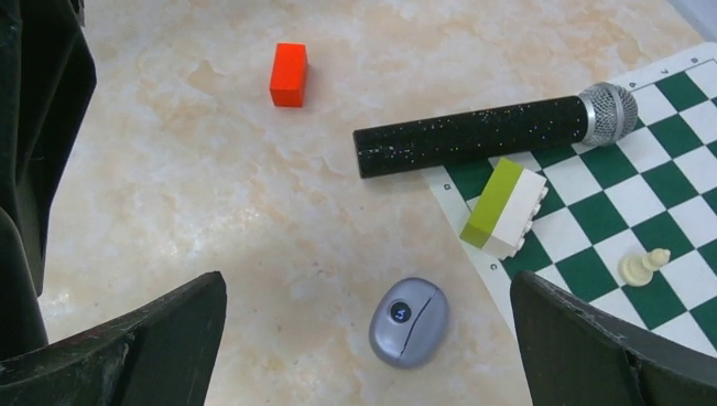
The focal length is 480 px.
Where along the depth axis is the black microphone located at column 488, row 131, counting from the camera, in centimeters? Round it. 37
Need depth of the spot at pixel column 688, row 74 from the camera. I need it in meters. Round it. 0.44
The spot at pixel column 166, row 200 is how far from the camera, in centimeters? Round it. 39
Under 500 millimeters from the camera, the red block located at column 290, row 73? Yes.
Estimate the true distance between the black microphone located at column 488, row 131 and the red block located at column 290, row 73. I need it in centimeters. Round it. 17
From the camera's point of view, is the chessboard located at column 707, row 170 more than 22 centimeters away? Yes.
